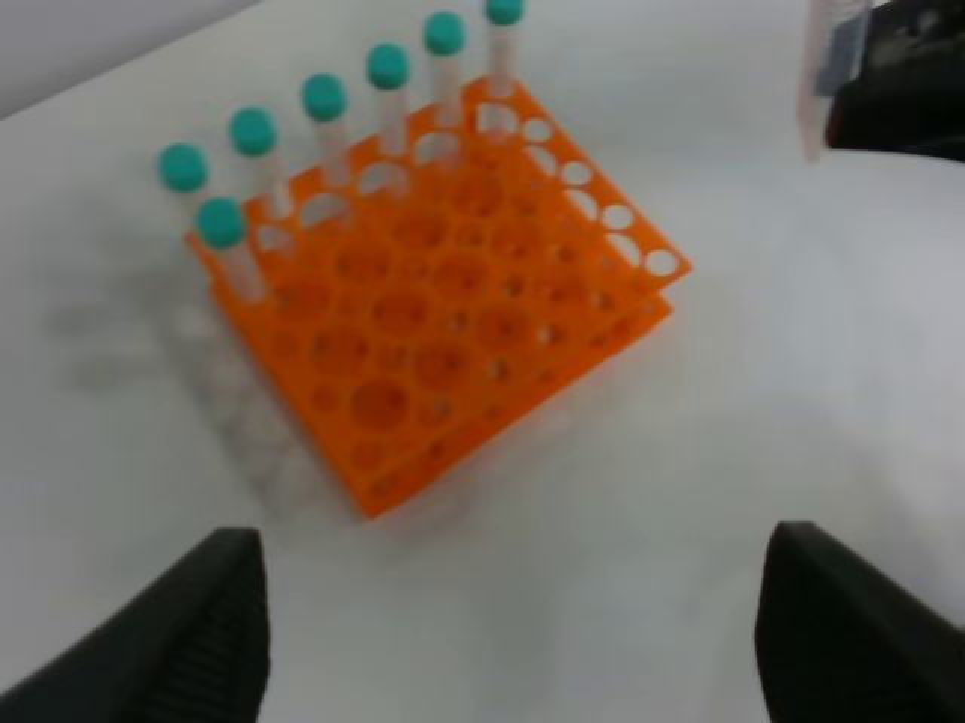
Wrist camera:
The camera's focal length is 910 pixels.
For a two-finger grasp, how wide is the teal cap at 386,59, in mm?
About 19 millimetres.
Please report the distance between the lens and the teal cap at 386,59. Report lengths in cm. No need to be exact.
About 45 centimetres.
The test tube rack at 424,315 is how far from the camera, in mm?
About 457 millimetres.
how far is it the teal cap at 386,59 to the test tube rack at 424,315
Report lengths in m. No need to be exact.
About 0.13 metres.
